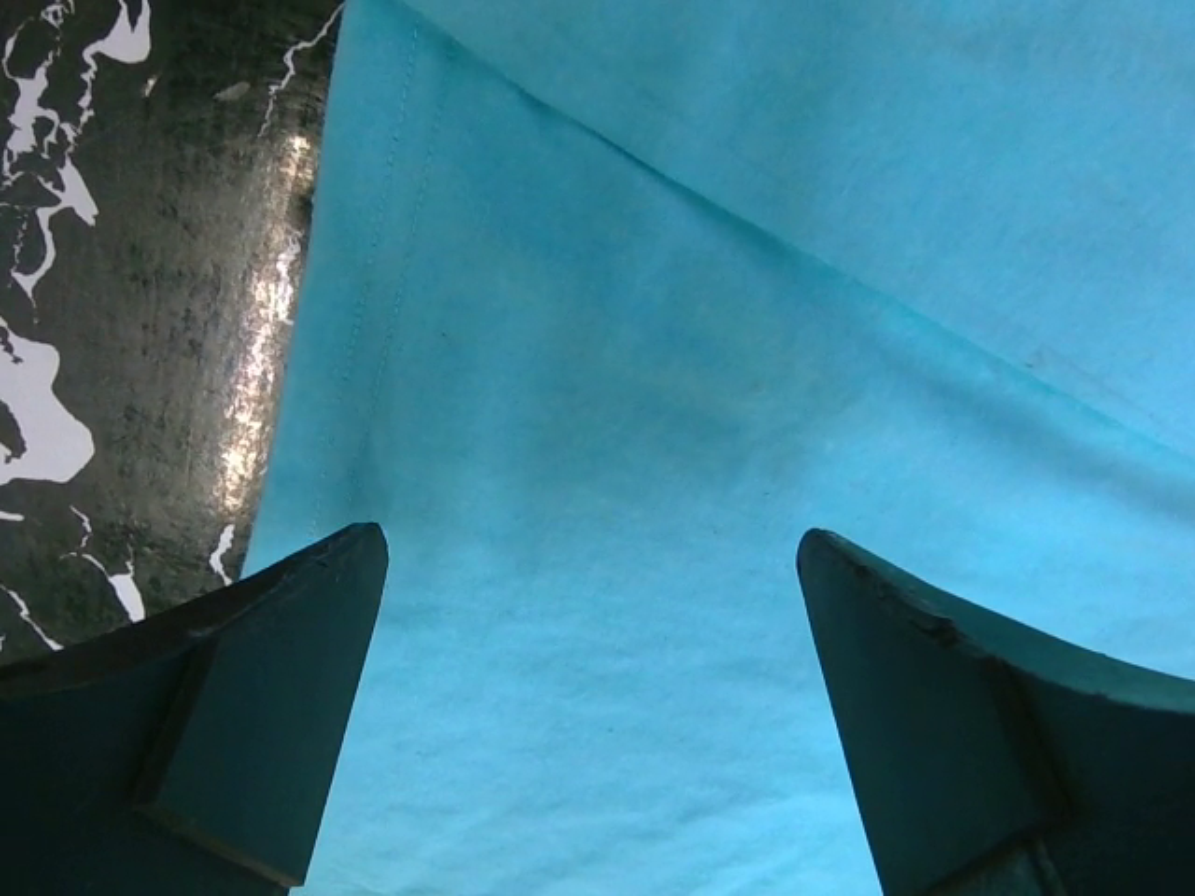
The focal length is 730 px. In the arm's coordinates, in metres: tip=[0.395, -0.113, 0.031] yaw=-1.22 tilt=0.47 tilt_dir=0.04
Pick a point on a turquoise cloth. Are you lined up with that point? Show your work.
Turquoise cloth: pixel (674, 294)
Where the gripper would land: (579, 508)
Error right in the picture: about 0.019 m
Error up in the picture: about 0.048 m
Picture right, in the arm's axes = (cos(yaw), sin(yaw)) = (cos(-1.22), sin(-1.22)) = (0.344, -0.939)
Picture up, in the arm's axes = (-sin(yaw), cos(yaw)) = (0.939, 0.344)
Move = error right * picture right + error up * picture up = 0.019 * (0.344, -0.939) + 0.048 * (0.939, 0.344) = (0.052, -0.001) m
Target = tip + move = (0.395, -0.113) + (0.052, -0.001) = (0.447, -0.114) m
Distance to move = sqrt(0.052^2 + (-0.001)^2) = 0.052 m
Lined up (within 0.02 m)? 0.052 >= 0.02, so no
